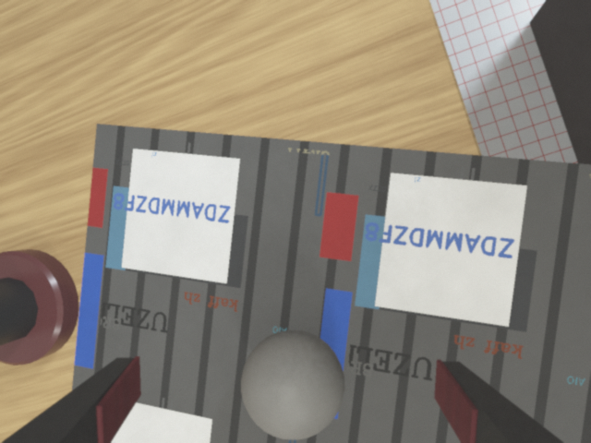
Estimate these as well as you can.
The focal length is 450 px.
Out of the spot at [359, 285] and the ball @ [293, 385], the one further from the camera is the spot at [359, 285].
The depth of the spot at [302, 196] is 13 in.
The estimated depth of the spot at [274, 251] from the camera is 13 in.
The vector from the ball @ [293, 385] to the spot at [359, 285] has a length of 3 in.
Comparing how far the spot at [10, 119] and the spot at [561, 101] are from the camera, the farther is the spot at [561, 101].
